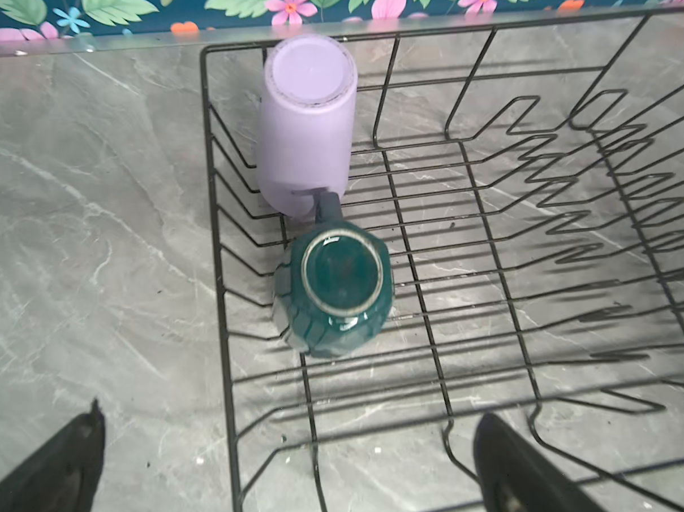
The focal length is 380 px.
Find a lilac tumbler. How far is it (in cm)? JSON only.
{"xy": [309, 87], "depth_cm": 23.7}
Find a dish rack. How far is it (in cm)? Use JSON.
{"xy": [589, 189], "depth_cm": 39.4}
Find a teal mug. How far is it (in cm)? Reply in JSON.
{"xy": [332, 276], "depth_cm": 21.4}
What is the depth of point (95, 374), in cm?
31.9
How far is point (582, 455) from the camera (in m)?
0.31
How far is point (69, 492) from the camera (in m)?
0.08
